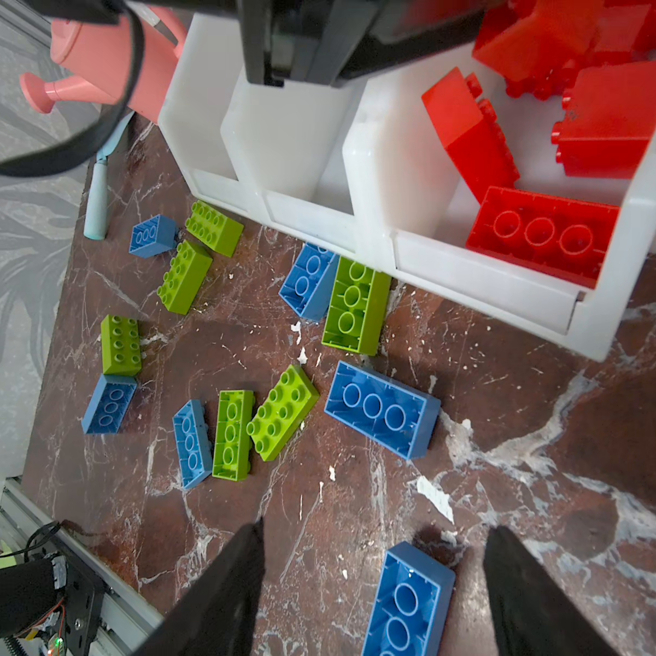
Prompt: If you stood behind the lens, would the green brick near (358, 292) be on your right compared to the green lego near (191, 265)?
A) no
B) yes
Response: B)

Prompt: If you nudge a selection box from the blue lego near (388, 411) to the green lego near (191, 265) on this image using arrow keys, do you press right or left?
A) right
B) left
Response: B)

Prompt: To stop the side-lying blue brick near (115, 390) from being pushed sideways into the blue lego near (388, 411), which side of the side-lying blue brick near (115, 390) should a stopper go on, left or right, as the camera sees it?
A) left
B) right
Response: B)

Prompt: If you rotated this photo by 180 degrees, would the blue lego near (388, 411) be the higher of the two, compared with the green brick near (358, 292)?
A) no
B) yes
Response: B)

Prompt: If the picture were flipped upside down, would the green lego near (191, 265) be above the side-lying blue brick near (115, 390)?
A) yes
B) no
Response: B)

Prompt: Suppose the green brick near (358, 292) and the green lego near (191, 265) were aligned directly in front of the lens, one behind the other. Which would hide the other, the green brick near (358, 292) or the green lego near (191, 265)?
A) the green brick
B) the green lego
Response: A)

